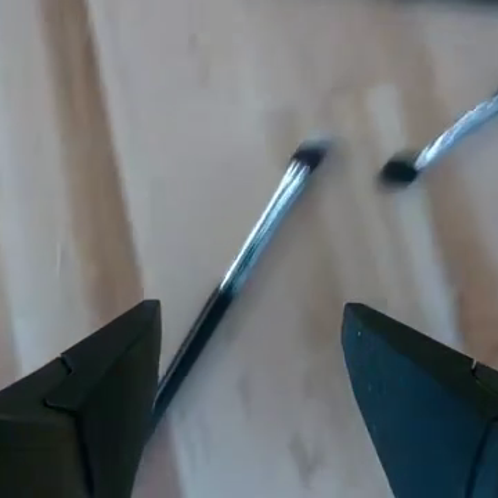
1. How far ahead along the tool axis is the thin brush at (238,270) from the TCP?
3.0 centimeters
